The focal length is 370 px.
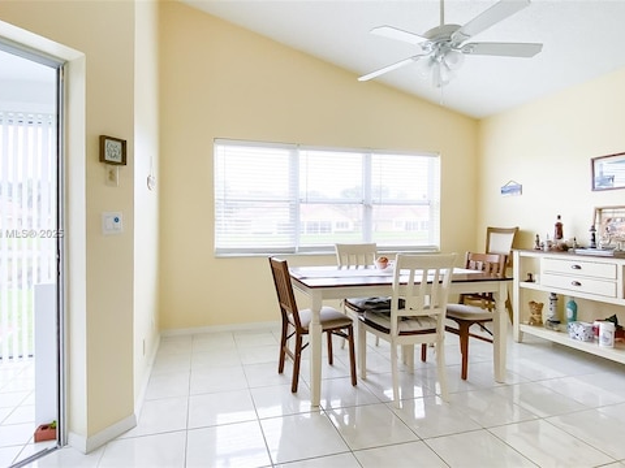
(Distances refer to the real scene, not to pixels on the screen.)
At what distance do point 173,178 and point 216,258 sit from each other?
0.93 m

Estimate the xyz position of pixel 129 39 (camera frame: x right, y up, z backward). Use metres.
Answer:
(-1.03, 1.09, -2.06)

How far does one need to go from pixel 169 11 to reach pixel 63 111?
2375 mm

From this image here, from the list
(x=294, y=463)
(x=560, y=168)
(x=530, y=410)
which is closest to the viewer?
(x=294, y=463)

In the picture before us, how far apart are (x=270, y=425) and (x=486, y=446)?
1188 millimetres

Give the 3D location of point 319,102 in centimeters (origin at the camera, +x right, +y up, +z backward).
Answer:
(8, 151, -420)

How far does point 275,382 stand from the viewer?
273cm

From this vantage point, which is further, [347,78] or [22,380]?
[347,78]

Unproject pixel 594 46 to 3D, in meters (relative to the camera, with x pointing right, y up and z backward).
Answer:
(2.24, 1.50, -2.91)

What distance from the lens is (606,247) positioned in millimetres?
3219

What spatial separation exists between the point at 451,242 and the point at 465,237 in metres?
0.22

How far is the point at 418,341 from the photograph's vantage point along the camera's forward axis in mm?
2462

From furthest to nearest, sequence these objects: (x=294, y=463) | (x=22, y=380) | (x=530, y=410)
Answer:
(x=22, y=380) → (x=530, y=410) → (x=294, y=463)

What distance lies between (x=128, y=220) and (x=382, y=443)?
1874mm

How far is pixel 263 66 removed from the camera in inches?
158

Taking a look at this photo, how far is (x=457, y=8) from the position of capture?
277 cm

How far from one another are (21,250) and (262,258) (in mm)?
2099

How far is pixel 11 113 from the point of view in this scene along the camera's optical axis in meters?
2.86

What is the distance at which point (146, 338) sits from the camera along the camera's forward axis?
2823mm

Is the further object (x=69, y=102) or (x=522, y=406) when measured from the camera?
(x=522, y=406)

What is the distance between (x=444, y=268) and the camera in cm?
240

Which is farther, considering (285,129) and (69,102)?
(285,129)

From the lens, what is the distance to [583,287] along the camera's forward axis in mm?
3043
